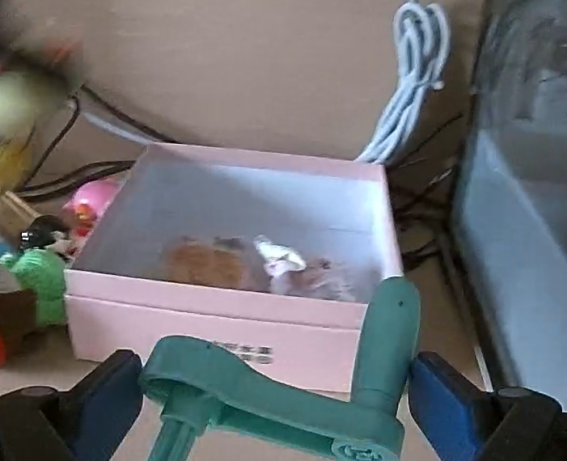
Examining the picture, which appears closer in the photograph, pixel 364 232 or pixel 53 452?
pixel 53 452

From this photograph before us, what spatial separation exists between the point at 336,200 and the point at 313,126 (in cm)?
7.8

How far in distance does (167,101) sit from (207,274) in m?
0.210

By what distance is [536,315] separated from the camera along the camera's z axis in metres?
0.314

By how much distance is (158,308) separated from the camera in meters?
0.346

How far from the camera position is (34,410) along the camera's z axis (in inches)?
3.37

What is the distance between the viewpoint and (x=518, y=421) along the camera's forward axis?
8.6 centimetres

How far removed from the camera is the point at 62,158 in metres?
0.569

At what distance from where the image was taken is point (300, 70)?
1.701ft

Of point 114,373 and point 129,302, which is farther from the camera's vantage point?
point 129,302

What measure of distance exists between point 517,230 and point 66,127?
41.1 centimetres

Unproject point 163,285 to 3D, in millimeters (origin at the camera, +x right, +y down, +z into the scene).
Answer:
(-67, 31, 337)

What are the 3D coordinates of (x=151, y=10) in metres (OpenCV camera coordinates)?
(-0.114, -0.191, 0.496)

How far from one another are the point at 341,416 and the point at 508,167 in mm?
307

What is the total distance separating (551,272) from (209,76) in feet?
1.126

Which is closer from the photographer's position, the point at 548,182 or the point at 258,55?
the point at 548,182

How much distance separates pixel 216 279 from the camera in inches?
15.55

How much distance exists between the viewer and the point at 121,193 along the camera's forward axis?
1.394ft

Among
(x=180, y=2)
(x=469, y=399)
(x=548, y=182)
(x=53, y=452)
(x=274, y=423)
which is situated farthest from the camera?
(x=180, y=2)

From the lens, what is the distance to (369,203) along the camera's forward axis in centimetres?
50.8

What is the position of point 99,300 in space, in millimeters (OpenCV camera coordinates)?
(-108, 41, 347)

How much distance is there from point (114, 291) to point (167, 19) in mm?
268

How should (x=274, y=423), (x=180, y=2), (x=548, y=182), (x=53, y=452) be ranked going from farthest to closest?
1. (x=180, y=2)
2. (x=548, y=182)
3. (x=274, y=423)
4. (x=53, y=452)
